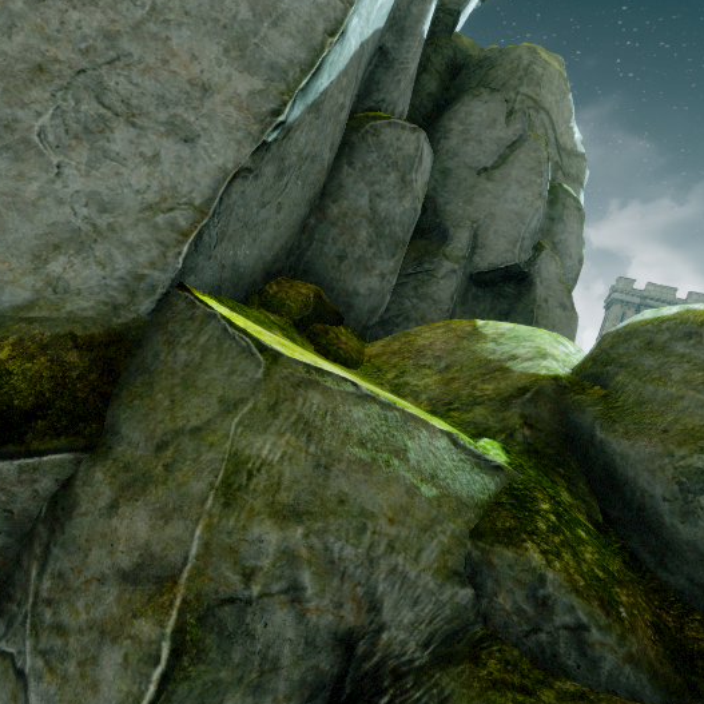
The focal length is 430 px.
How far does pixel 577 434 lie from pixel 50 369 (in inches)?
163

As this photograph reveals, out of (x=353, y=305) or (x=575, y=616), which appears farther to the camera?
(x=353, y=305)

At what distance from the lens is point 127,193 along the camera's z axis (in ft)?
11.1

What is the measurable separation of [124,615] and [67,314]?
221 cm

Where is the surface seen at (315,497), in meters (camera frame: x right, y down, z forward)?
(-0.21, 0.80, 2.41)

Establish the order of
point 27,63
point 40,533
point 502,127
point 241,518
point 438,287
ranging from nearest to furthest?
point 241,518 < point 40,533 < point 27,63 < point 438,287 < point 502,127

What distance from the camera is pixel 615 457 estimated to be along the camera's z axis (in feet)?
11.1

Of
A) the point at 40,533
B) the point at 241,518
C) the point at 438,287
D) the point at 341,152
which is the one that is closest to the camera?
the point at 241,518

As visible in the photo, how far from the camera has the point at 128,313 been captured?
10.9 feet

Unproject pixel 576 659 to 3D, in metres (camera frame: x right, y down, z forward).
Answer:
(1.14, 1.57, 2.39)

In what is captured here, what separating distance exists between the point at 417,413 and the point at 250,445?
4.04 feet

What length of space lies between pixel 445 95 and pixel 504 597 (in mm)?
10875

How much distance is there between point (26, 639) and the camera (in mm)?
2079

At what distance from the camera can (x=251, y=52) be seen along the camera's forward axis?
12.0 ft

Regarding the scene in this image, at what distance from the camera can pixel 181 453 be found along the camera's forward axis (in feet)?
7.97

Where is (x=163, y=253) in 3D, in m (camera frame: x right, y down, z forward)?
(-1.58, -0.83, 3.43)

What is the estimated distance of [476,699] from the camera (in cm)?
229

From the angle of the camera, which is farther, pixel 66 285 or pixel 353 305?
pixel 353 305

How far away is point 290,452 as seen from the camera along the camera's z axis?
2.48m

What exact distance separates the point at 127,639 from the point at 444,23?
42.1 feet

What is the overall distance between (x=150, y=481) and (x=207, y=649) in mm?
871

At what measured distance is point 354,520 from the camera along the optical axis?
244cm

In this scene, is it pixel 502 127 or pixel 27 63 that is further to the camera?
pixel 502 127
